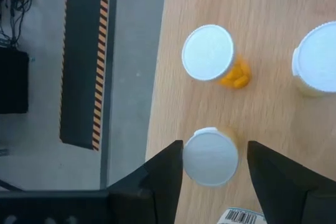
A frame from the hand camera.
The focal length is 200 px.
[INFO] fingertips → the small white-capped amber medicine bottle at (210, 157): 0.5 in
